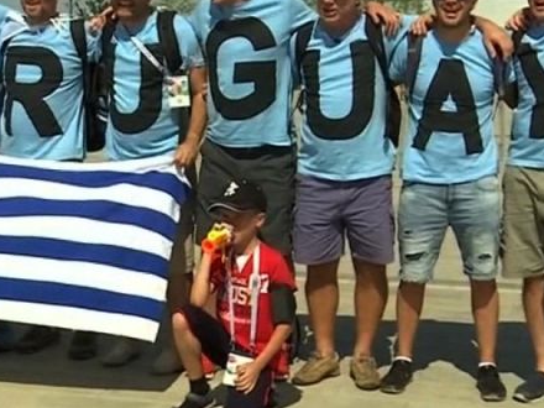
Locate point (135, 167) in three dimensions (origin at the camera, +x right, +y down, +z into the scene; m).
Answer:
(-0.65, -0.17, 5.40)

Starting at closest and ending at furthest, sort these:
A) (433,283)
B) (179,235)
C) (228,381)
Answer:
(228,381) < (179,235) < (433,283)

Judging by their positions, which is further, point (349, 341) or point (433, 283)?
point (433, 283)

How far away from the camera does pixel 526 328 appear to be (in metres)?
6.61

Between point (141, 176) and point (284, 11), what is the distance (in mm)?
1026

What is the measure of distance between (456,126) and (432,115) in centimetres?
12

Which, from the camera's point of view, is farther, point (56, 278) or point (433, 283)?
point (433, 283)

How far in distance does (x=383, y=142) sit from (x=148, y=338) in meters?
1.39

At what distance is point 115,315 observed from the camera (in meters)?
5.18

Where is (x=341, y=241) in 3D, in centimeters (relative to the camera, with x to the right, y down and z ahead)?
(33, 17, 535)

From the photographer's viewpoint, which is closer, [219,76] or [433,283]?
[219,76]

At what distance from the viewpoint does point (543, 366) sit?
532 cm

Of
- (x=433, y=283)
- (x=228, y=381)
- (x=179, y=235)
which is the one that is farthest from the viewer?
(x=433, y=283)

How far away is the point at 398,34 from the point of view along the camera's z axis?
17.1 ft

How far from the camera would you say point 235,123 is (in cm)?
529

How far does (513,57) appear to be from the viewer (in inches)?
201

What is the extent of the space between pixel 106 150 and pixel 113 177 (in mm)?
443

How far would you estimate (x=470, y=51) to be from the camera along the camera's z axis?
507cm

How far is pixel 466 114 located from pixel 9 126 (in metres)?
2.31

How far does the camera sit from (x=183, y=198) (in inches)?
215

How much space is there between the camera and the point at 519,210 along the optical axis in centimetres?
516

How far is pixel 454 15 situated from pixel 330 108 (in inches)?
27.3

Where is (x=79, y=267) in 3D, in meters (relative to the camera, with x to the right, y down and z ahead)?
(-0.89, 0.29, 5.28)
